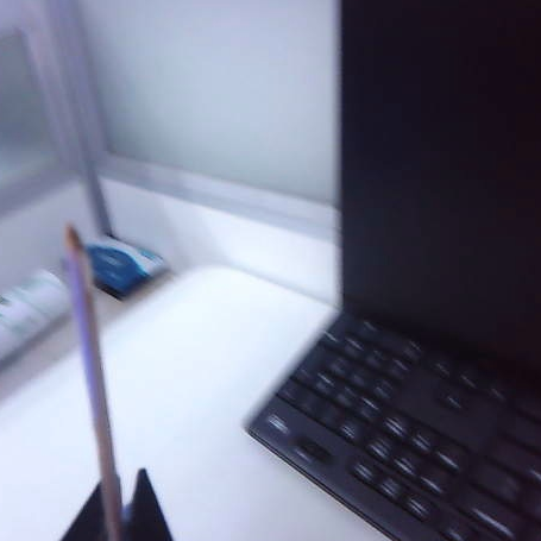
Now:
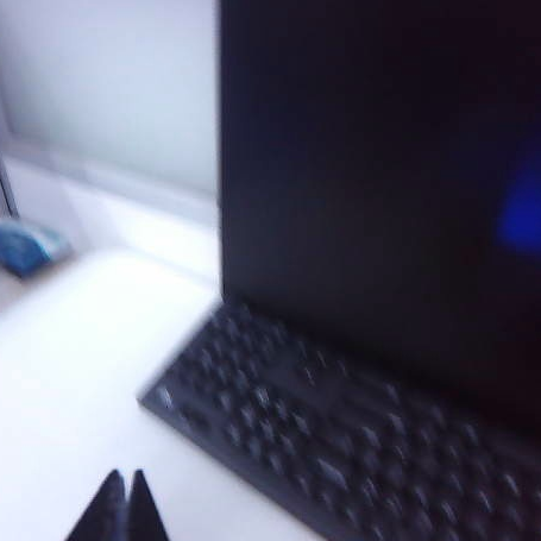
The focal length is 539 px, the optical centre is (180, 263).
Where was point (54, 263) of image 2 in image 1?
[151, 281]
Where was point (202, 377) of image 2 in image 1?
[321, 404]
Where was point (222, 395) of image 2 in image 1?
[346, 426]
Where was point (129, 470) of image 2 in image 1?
[238, 509]
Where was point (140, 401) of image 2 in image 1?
[247, 429]
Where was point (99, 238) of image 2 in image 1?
[199, 255]
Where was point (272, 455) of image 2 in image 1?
[414, 502]
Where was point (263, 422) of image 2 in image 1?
[399, 461]
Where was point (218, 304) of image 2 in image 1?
[335, 321]
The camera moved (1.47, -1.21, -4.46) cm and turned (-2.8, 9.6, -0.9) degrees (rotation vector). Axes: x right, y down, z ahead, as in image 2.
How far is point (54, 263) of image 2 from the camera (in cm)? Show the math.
Same point in image 1: (151, 281)
Lens distortion: small
Without the rotation = (151, 281) rotated by (2.8, -9.6, 0.9) degrees = (59, 254)
Disparity in y = 254 − 263 = -9 px, too small to triangulate
Depth ≈ 74.9 cm
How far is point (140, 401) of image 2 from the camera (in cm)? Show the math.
Same point in image 1: (247, 429)
Lens distortion: small
Without the rotation = (247, 429) rotated by (2.8, -9.6, 0.9) degrees = (154, 400)
Disparity in x = 154 − 140 = 14 px
Pixels from centre = 154 − 180 = -26 px
Depth = (focal length × move right − pixels from centre × move ahead) ÷ disparity = (539 × 1.47 − (-26) × (-4.46)) ÷ 14 = (792.33 − 115.96) ÷ 14 = 676.37 ÷ 14 = 48.3 cm
